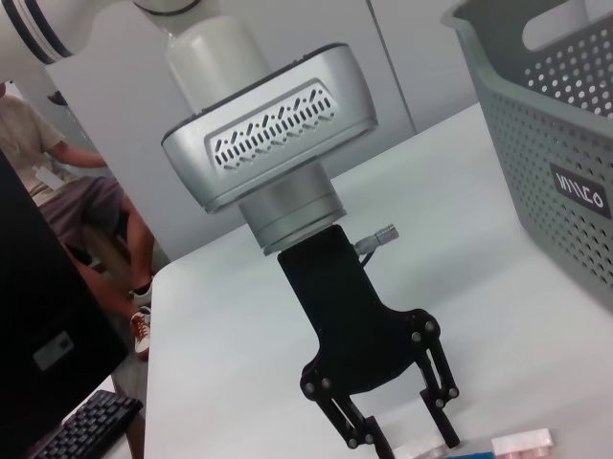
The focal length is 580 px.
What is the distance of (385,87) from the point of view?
76.8 cm

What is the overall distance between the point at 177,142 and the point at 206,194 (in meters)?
0.029

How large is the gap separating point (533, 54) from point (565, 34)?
33 millimetres

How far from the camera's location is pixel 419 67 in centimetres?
76.5

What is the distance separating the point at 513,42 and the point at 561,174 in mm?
170

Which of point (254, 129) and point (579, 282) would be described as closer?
point (254, 129)

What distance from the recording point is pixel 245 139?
0.925 ft

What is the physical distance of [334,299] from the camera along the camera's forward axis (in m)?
0.325

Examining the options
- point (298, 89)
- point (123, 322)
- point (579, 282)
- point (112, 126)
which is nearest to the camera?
point (298, 89)

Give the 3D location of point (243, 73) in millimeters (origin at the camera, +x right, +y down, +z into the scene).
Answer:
(-37, -87, 314)

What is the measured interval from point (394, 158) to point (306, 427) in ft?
1.393

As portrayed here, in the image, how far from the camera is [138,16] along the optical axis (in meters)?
0.674

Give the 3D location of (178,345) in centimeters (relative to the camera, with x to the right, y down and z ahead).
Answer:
(-13.4, 11.3, 58.4)

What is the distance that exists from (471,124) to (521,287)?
339mm

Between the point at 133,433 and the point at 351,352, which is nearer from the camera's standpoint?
the point at 351,352

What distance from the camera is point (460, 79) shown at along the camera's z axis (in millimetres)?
784

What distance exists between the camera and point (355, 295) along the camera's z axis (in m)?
0.325

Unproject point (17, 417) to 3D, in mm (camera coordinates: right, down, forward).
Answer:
(-371, 233, 738)

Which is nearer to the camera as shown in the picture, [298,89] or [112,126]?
[298,89]

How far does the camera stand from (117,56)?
0.690m

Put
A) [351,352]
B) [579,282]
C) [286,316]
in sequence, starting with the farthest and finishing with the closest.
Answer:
[286,316], [579,282], [351,352]

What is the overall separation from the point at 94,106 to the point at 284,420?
474mm

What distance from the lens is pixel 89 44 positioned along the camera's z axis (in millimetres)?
680
